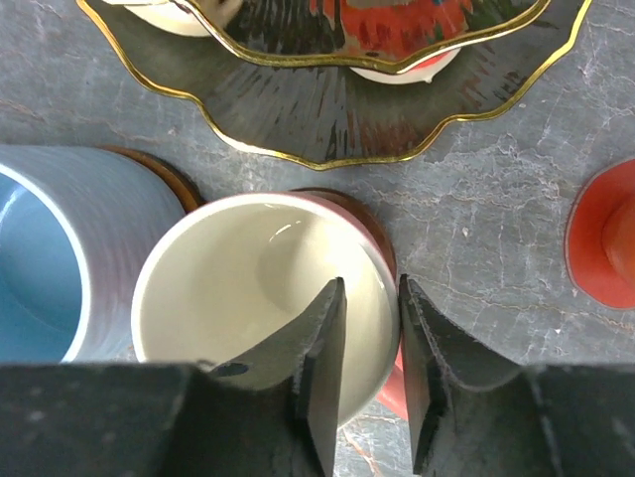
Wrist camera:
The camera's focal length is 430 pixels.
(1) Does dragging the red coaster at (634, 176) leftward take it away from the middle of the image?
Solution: No.
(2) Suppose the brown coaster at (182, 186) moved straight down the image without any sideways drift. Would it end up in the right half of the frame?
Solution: No.
